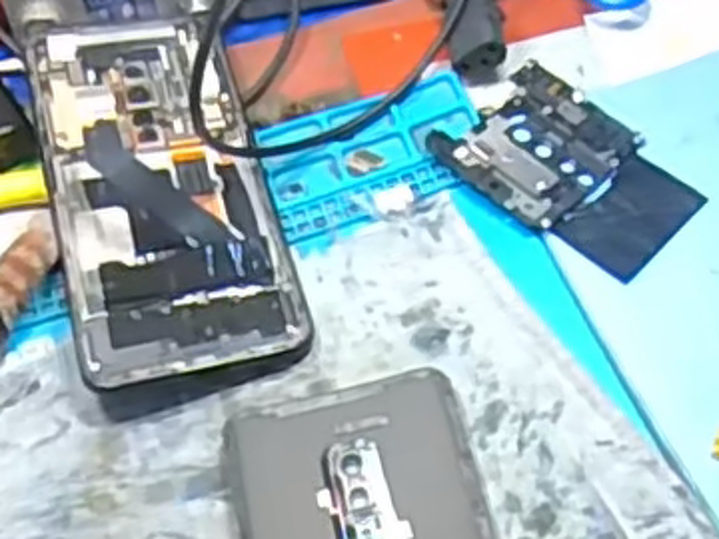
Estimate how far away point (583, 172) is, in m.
0.413
